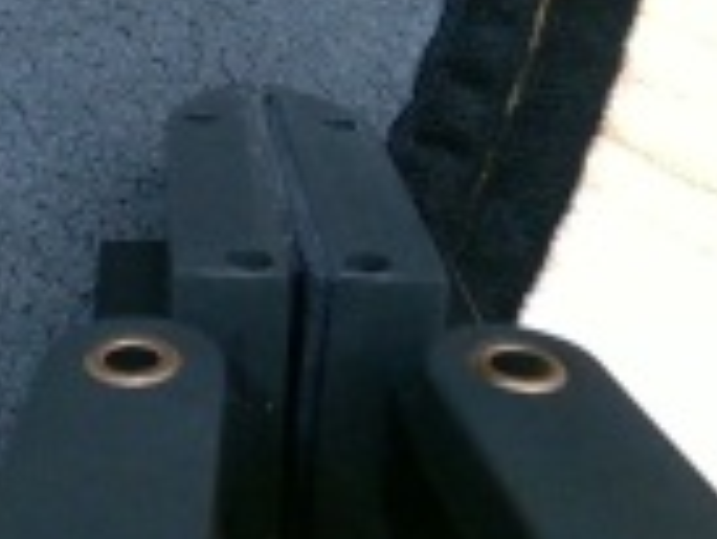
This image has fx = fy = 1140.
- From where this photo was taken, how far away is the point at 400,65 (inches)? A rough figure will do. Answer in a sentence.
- The range from the camera to the point at 400,65 is 4 inches.
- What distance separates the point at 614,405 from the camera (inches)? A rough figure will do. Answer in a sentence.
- The depth of the point at 614,405 is 3 inches.
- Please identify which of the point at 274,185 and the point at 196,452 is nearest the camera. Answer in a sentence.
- Out of the point at 274,185 and the point at 196,452, closest to the camera is the point at 196,452.
